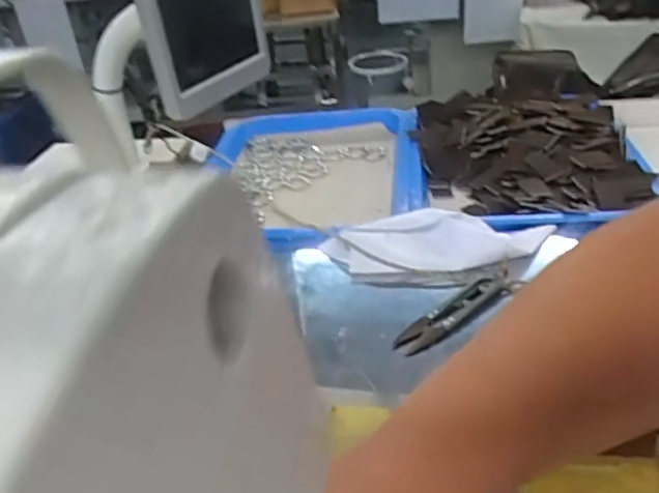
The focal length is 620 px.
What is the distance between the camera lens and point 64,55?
102.31 inches

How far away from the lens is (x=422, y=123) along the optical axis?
70.5cm

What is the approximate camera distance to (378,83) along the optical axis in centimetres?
272.9

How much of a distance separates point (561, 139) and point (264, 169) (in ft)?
1.050

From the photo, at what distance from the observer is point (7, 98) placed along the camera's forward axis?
2.456m

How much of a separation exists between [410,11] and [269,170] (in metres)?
1.843

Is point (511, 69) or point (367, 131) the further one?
point (511, 69)

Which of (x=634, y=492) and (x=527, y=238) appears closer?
(x=634, y=492)

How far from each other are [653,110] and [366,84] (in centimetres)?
211.3

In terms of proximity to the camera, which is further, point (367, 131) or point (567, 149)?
point (367, 131)

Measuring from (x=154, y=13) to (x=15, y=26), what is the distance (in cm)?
234.1

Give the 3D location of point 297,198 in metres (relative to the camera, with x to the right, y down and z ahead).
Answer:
(-0.034, -0.052, 0.666)

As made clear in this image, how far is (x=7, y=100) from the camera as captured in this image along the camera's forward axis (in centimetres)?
245.2

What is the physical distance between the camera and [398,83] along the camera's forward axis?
276.5 centimetres

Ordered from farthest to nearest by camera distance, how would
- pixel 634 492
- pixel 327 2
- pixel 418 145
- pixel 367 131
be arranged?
pixel 327 2
pixel 367 131
pixel 418 145
pixel 634 492

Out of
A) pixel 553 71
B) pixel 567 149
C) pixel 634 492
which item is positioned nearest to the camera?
pixel 634 492

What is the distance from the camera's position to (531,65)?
0.845m

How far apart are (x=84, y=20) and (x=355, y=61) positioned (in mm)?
1135

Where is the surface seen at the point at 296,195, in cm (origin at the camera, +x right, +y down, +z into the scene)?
(-3.5, -5.5, 66.7)

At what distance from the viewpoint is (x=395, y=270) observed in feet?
1.603

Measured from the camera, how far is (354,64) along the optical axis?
8.799 ft

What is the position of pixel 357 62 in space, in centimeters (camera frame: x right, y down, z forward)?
(12.4, -79.8, 268.0)

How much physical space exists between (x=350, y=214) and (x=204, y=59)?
544 millimetres
